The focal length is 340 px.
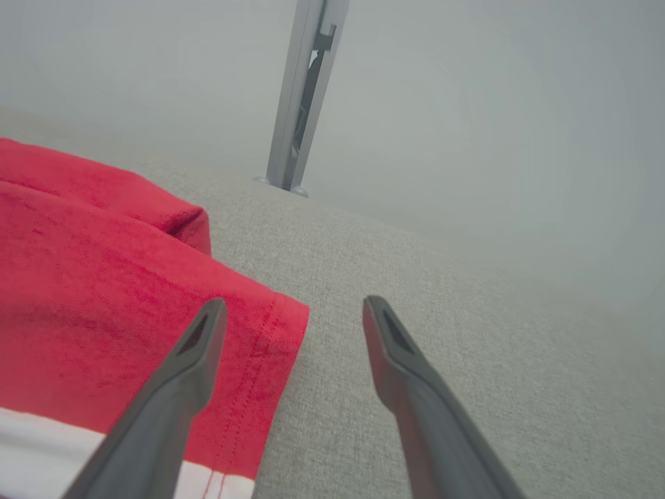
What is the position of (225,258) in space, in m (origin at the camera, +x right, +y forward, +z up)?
(-0.073, 0.226, -0.006)

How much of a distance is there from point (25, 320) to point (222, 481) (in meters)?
0.095

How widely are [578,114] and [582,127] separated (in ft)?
0.072

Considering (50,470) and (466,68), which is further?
(466,68)

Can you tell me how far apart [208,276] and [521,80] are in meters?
0.567

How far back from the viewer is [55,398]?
0.356 feet

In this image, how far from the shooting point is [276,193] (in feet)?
1.134

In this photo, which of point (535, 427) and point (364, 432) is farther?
point (535, 427)

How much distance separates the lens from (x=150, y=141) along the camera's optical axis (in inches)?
25.06

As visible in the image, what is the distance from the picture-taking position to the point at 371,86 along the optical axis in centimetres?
56.3

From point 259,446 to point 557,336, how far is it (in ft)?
0.859

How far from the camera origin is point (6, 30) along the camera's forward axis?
550 millimetres

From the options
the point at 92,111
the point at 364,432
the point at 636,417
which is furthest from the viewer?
the point at 92,111

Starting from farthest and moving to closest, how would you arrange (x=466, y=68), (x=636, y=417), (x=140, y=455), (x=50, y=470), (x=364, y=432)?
(x=466, y=68) → (x=636, y=417) → (x=364, y=432) → (x=50, y=470) → (x=140, y=455)

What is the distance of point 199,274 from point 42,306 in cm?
5.9

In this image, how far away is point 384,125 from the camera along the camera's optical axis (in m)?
0.590

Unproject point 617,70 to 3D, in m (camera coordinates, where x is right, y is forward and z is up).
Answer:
(0.385, 0.515, 0.242)

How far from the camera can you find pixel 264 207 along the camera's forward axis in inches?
12.23

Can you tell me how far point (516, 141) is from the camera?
57.7 centimetres

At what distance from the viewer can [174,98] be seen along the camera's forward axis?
1.943ft

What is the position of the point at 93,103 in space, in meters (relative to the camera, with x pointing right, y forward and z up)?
(-0.449, 0.607, 0.277)

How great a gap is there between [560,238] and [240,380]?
67.6 cm

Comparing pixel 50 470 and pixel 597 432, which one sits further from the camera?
pixel 597 432
